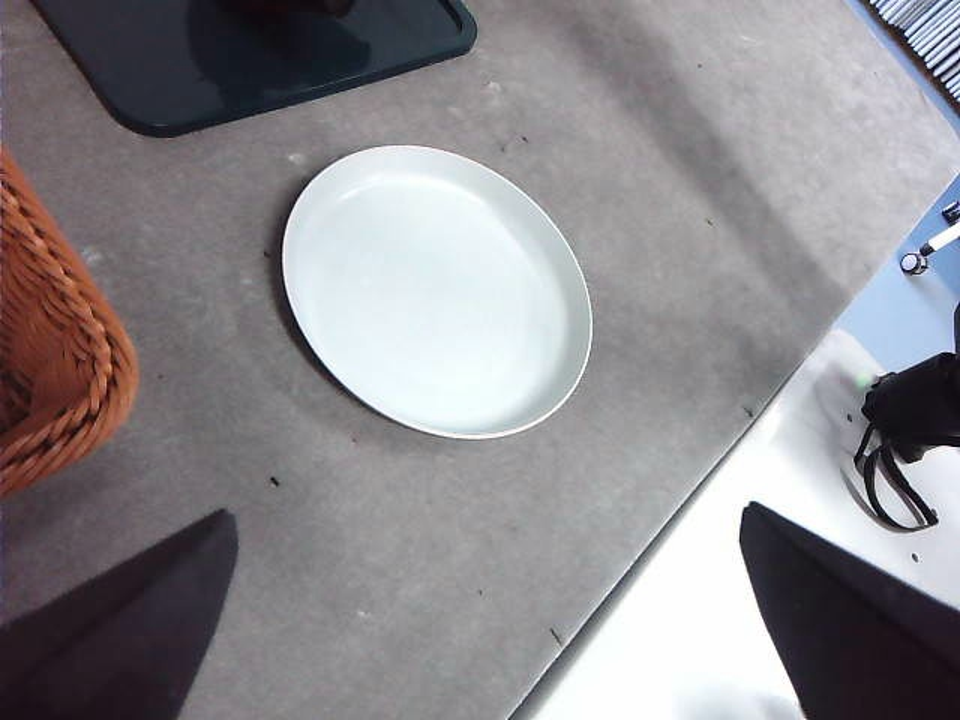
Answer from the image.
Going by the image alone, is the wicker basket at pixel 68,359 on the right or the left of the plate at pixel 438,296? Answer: left
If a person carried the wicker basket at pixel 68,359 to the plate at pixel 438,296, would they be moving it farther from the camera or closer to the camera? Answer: farther
